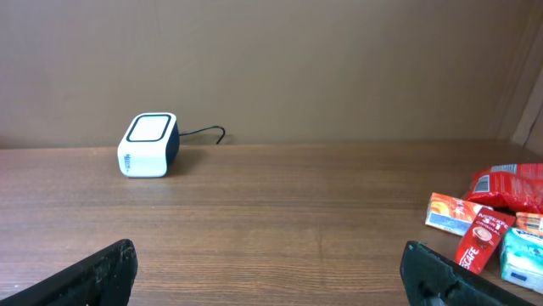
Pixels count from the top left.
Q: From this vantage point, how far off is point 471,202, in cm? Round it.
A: About 37 cm.
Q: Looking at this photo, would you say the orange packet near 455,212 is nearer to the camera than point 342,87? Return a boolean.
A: True
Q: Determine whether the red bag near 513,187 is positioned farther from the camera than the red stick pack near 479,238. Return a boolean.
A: True
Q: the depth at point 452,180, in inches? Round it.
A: About 19 in.
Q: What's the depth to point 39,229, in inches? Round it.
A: About 15 in.
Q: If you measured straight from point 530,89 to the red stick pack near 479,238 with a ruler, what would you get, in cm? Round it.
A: About 46 cm.
